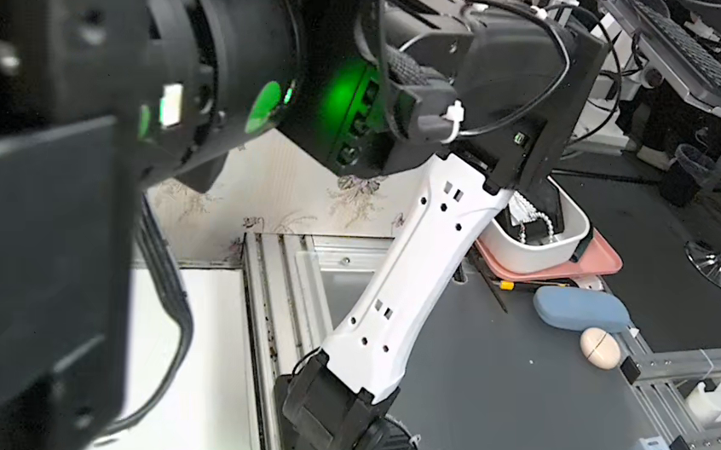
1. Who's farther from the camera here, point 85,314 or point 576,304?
point 576,304
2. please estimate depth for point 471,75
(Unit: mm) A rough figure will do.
247
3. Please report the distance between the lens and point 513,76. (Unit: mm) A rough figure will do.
308
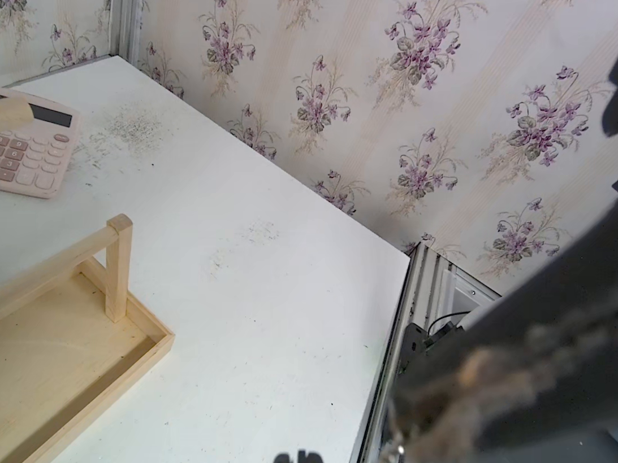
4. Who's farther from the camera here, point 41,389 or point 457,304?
point 457,304
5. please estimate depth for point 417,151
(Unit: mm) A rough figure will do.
722
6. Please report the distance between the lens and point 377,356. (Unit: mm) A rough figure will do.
567
